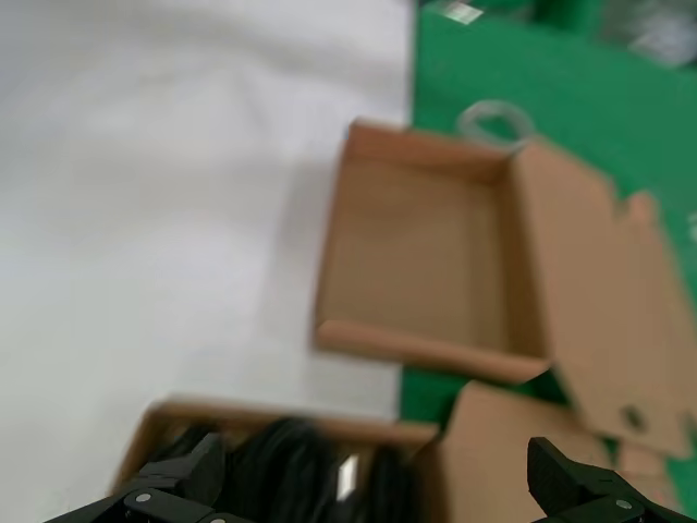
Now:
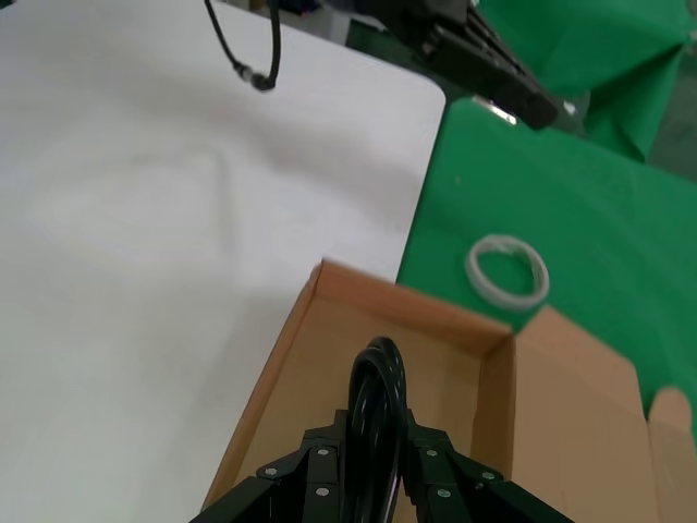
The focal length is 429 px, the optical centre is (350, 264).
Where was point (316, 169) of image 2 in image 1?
[321, 68]
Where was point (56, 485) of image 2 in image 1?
[194, 301]
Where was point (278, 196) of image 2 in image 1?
[296, 91]
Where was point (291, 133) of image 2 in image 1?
[291, 43]
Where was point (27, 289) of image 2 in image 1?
[117, 179]
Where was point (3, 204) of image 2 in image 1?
[70, 121]
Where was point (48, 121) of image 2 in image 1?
[79, 55]
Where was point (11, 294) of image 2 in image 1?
[105, 184]
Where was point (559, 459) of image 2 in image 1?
[566, 234]
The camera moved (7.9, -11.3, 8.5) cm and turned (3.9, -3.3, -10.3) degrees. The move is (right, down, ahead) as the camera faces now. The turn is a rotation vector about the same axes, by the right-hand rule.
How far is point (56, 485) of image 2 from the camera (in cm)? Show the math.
In image 1: (194, 301)
Lens distortion: small
With the camera's turn undone = (194, 301) rotated by (-3.9, 3.3, 10.3) degrees = (214, 303)
Disparity in y = 303 - 485 = -182 px
Pixels from centre = 303 - 264 = 39 px
Depth = (focal length * move down - pixels from centre * move ahead) / disparity = (429 * (-11.3) - 39 * 8.5) / (-182) = (-4847.7 - 331.5) / (-182) = -5179.2 / (-182) = 28.5 cm
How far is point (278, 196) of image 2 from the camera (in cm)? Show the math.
In image 1: (296, 91)
Lens distortion: small
With the camera's turn undone = (296, 91) rotated by (-3.9, 3.3, 10.3) degrees = (350, 120)
Disparity in y = 120 - 196 = -76 px
Pixels from centre = 120 - 264 = -144 px
Depth = (focal length * move down - pixels from centre * move ahead) / disparity = (429 * (-11.3) - (-144) * 8.5) / (-76) = (-4847.7 - (-1224)) / (-76) = -3623.7 / (-76) = 47.7 cm
